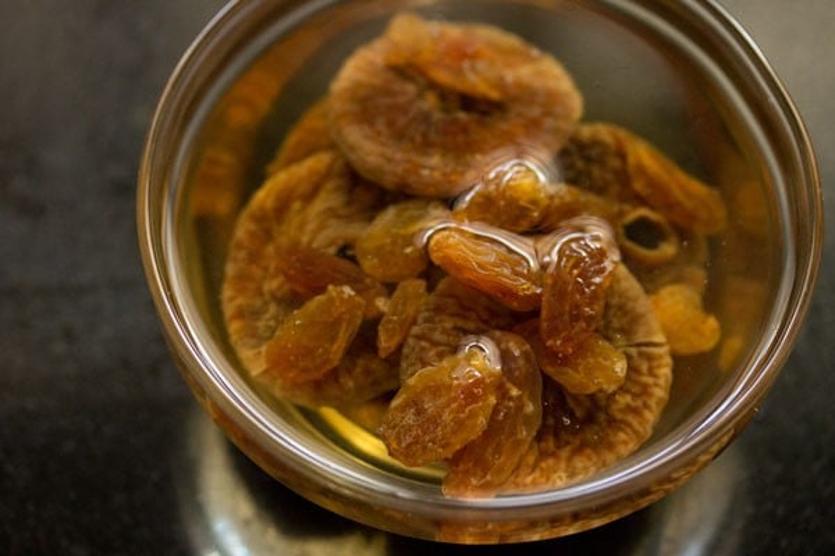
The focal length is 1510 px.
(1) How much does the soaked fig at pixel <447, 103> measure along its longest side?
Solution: ~4 cm
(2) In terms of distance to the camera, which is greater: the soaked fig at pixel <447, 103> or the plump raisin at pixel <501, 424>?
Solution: the soaked fig
